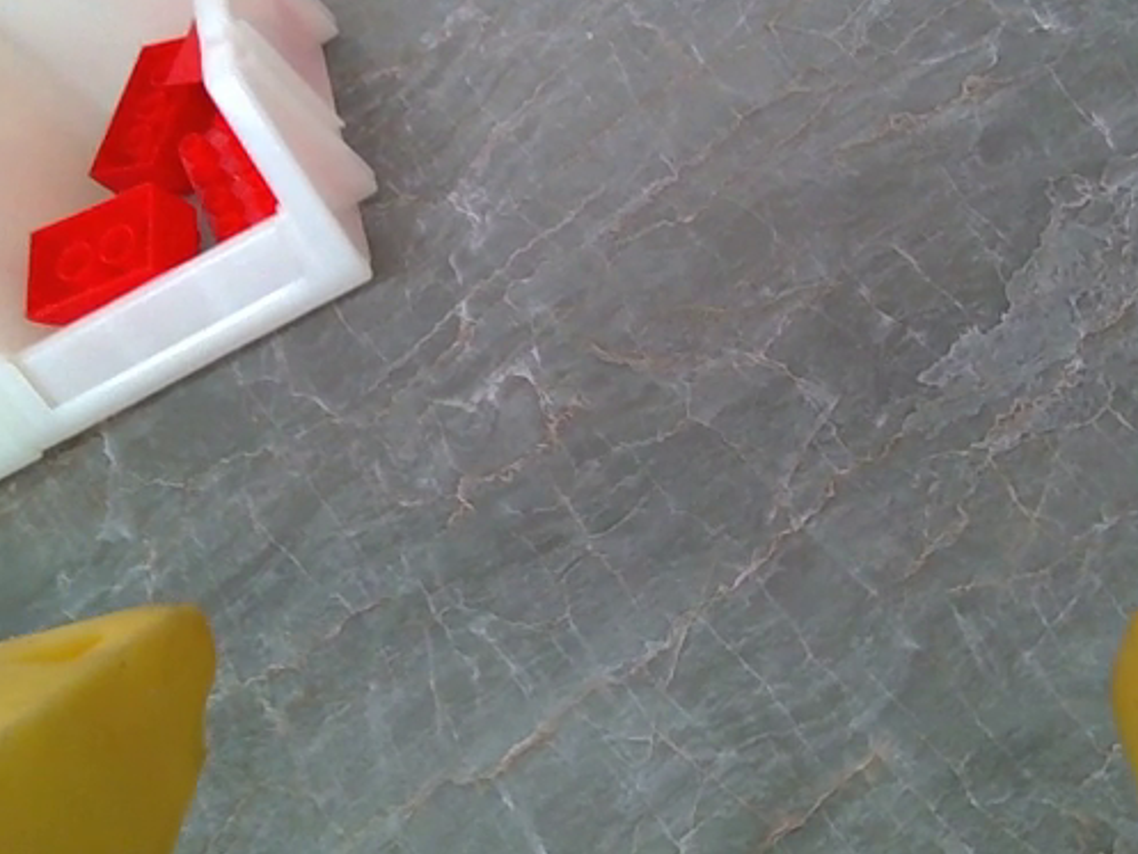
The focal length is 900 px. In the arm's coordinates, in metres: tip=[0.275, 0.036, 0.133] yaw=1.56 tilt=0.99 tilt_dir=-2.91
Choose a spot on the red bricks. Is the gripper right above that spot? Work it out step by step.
Red bricks: at (117, 255)
Spot straight below the gripper: (858, 722)
Gap right in the image ≈ -0.210 m
Gap up in the image ≈ 0.136 m
Image right, in the arm's axes = (cos(yaw), sin(yaw)) = (cos(1.56), sin(1.56)) = (0.011, 1.000)
Image up, in the arm's axes = (-sin(yaw), cos(yaw)) = (-1.000, 0.011)
Move = gap right × image right + gap up × image up = -0.210 × (0.011, 1.000) + 0.136 × (-1.000, 0.011) = (-0.138, -0.209) m
Goal = tip + move = (0.275, 0.036) + (-0.138, -0.209) = (0.137, -0.173) m
Distance to move = √((-0.138)² + (-0.209)²) = 0.250 m
Lined up (within 0.02 m)? 0.250 ≥ 0.02, so no
